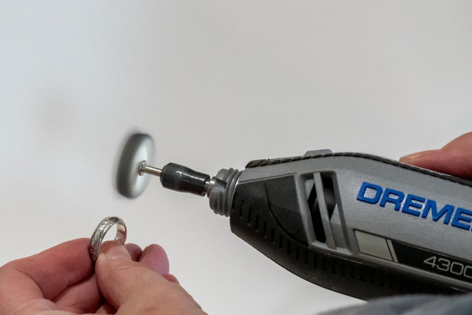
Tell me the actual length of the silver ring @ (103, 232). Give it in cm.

1.7 cm

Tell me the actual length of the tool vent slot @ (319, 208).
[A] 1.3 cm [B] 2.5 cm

[B] 2.5 cm

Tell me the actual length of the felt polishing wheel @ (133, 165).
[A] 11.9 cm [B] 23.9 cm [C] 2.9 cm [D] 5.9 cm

[C] 2.9 cm

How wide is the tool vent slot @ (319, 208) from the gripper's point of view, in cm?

1.0 cm

